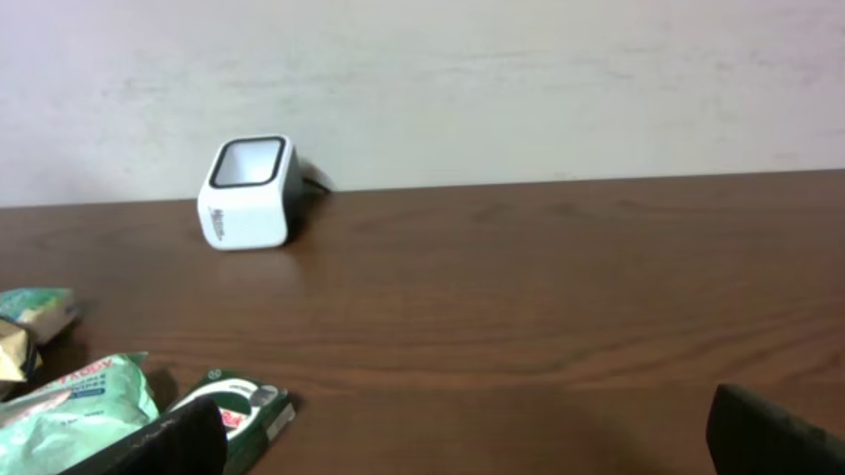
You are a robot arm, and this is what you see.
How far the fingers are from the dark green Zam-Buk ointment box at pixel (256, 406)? About 23.0 cm
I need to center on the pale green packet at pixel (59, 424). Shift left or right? Left
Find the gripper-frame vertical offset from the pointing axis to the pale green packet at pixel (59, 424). 12.7 cm down
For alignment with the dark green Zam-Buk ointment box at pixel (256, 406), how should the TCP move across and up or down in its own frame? 12.0 cm to the left and 12.5 cm down
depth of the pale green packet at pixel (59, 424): About 27.2 cm
